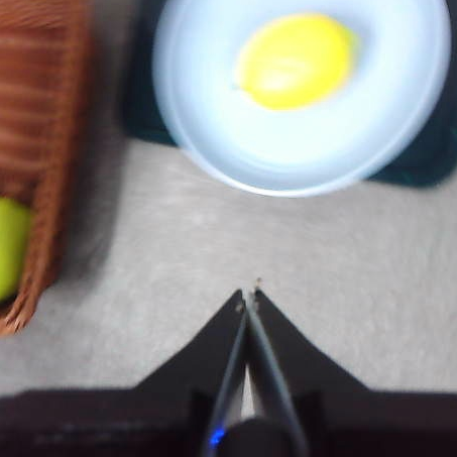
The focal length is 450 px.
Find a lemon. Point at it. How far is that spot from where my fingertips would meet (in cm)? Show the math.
Where the fingertips would meet: pixel (251, 322), depth ≈ 12.3 cm
Lemon: pixel (299, 58), depth ≈ 28.1 cm
Ahead = object depth - fingertip depth = 28.1 - 12.3 = 15.8 cm
Right of the fingertips ≈ 3.0 cm
Down from the fingertips ≈ -12.6 cm
Total distance = sqrt(ahead^2 + right^2 + down^2) = sqrt(15.8^2 + 3.0^2 + (-12.6)^2) = 20.4 cm
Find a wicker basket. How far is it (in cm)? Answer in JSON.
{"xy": [5, 50], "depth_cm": 41.4}
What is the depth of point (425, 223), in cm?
31.0
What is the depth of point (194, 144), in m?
0.331
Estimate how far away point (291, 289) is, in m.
0.334
